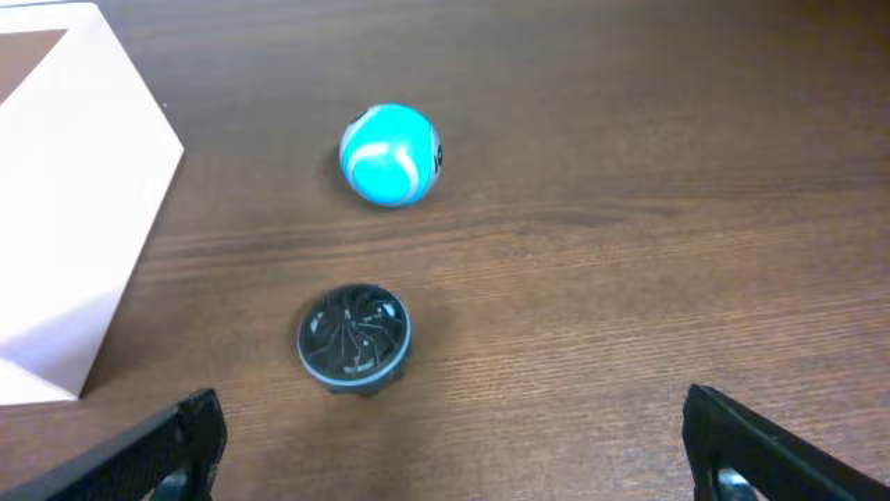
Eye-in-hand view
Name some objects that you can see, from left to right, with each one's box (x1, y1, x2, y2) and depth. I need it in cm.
- white box: [0, 4, 182, 405]; 24.6 cm
- blue ball: [339, 103, 442, 207]; 24.5 cm

